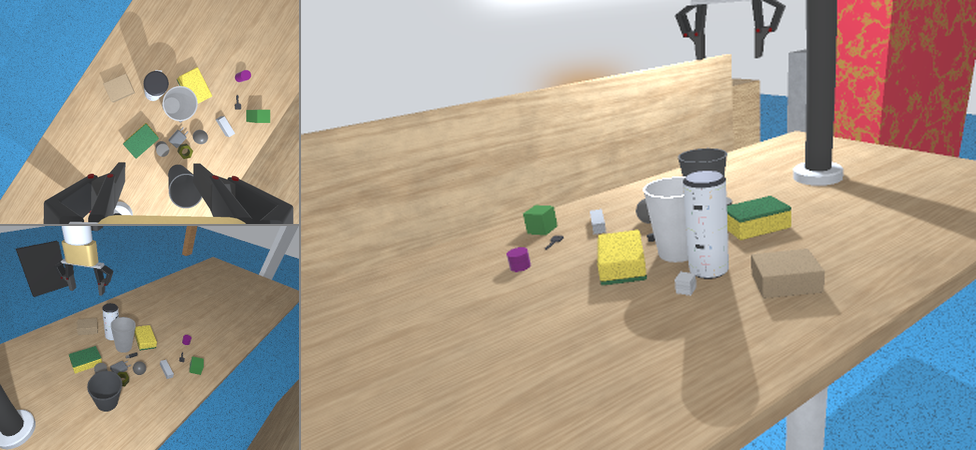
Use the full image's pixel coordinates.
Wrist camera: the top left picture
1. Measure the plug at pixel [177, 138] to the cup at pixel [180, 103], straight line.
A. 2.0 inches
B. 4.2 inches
B
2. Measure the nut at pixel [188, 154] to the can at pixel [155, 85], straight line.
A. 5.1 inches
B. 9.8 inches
B
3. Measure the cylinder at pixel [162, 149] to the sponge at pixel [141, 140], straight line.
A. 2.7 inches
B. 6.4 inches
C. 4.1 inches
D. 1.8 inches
A
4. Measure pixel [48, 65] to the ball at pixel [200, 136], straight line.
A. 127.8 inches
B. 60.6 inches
B
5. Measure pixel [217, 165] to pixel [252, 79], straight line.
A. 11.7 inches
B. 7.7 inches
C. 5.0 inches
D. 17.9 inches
A
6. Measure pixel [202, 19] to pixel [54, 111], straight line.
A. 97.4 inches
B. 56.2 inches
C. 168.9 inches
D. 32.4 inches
B
